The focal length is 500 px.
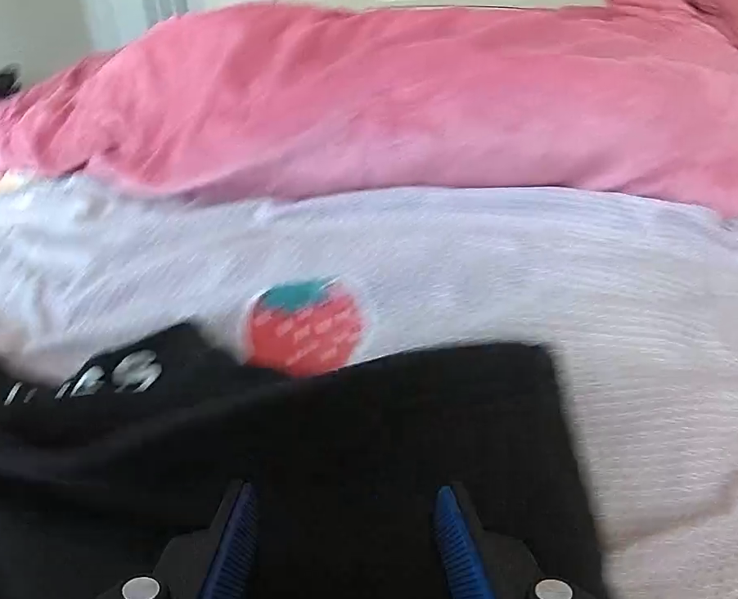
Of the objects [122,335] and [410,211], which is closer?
[122,335]

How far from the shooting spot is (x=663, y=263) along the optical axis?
245mm

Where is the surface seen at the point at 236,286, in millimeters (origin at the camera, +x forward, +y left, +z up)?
(260, 70, 8)

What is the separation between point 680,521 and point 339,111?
0.28 m

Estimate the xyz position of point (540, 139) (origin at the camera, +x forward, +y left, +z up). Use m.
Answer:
(0.278, -0.102, 0.098)

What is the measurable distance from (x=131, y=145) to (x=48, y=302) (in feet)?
0.64

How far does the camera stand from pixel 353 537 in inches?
5.30

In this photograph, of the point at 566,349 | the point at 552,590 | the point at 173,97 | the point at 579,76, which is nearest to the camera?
the point at 552,590

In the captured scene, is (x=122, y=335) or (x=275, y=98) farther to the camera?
(x=275, y=98)

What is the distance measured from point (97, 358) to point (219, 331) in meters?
0.06

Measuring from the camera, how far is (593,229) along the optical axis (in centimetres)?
26.9

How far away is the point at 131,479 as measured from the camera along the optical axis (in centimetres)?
15.0

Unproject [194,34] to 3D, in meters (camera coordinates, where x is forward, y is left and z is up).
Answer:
(0.387, 0.151, 0.243)

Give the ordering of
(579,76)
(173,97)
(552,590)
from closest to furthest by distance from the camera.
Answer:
(552,590) → (579,76) → (173,97)

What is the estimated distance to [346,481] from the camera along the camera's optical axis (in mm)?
148

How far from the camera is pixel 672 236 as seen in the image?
10.47 inches

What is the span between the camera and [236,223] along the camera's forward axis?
31.0 centimetres

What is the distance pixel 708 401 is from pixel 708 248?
5.42 inches

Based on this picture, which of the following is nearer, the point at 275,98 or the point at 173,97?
the point at 275,98

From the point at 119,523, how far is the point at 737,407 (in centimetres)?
24.6

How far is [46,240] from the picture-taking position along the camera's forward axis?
1.102 feet

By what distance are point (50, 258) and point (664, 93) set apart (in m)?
0.44

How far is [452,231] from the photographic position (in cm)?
27.6
